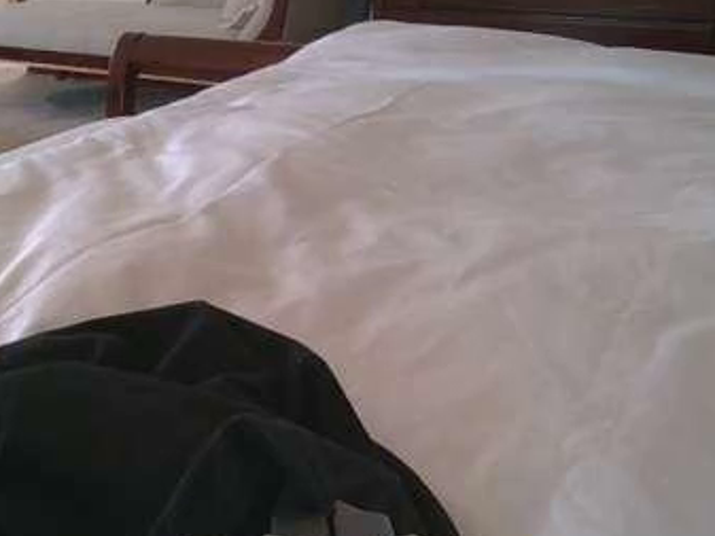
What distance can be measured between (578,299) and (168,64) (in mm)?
1311

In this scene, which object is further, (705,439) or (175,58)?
(175,58)

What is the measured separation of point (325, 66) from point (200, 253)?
0.670m

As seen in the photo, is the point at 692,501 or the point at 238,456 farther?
the point at 692,501

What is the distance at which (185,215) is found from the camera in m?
0.618

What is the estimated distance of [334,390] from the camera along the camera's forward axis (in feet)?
1.184

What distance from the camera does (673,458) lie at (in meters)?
0.373

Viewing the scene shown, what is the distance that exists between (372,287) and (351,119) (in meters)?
0.382

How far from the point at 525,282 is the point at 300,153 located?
29.4 centimetres

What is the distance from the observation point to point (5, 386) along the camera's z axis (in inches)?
11.75

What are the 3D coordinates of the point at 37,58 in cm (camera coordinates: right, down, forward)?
(-131.5, -86.1, 337.3)

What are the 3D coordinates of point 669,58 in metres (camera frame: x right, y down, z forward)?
(0.420, -0.283, 1.192)

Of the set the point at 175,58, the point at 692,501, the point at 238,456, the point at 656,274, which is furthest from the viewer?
the point at 175,58

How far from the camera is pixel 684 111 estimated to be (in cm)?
91.4

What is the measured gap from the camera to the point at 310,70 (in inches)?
45.12

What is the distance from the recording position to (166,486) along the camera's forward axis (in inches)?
10.66

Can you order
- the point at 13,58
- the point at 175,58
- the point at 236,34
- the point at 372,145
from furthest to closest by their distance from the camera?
the point at 13,58
the point at 236,34
the point at 175,58
the point at 372,145

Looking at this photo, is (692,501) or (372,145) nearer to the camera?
(692,501)

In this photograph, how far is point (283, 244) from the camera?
578 mm

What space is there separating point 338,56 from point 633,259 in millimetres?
755

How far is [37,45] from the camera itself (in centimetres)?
334.7

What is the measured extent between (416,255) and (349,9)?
9.312ft

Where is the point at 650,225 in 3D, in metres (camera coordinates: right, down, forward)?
(0.207, -0.029, 0.617)
